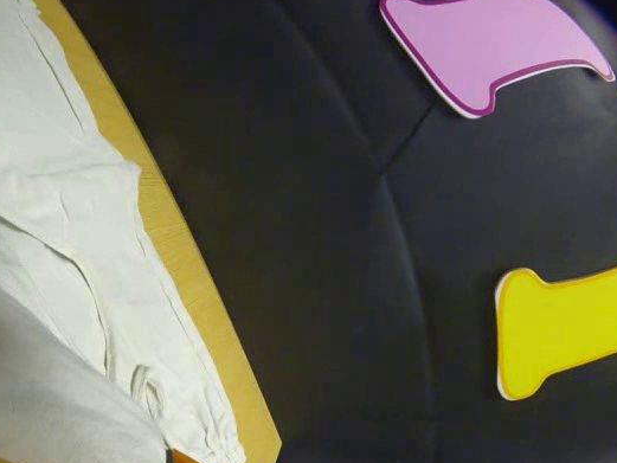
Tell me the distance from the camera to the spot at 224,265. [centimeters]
45.7
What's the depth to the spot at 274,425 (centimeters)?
49.0
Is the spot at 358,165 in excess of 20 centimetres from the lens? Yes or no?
Yes.
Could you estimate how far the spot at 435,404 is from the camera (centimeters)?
41.9
